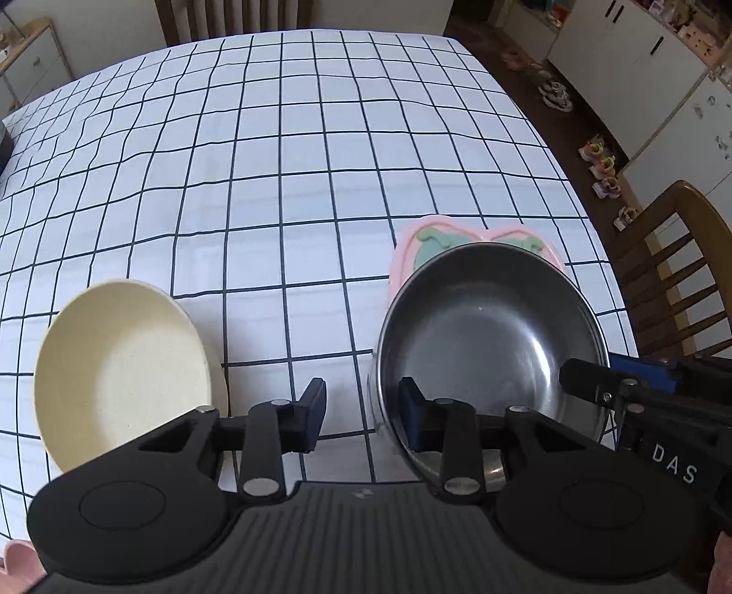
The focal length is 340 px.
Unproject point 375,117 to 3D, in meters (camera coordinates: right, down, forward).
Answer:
(0.011, -0.172, 0.281)

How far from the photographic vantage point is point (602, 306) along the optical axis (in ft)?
0.795

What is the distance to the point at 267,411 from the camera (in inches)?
3.64

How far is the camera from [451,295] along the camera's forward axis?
0.170m

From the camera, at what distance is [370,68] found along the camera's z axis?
315 millimetres

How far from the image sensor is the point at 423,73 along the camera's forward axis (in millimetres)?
326

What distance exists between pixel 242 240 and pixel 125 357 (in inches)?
4.39

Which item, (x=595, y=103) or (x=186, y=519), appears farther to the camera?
(x=595, y=103)

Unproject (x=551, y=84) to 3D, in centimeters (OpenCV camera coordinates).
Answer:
(122.4, -144.3, 163.9)

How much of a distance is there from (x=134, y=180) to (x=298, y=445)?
263mm

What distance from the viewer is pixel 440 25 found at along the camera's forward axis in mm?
863

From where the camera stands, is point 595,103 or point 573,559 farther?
point 595,103

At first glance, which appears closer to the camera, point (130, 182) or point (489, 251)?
point (489, 251)

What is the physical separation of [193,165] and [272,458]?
0.255 m

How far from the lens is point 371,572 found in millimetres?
39

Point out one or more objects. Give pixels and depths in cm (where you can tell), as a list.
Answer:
- cream bowl [119, 365]: 17.5 cm
- steel bowl [484, 347]: 17.5 cm
- pink heart-shaped plate [403, 260]

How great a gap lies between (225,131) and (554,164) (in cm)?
32.5

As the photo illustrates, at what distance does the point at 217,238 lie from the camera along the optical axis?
21.8 centimetres
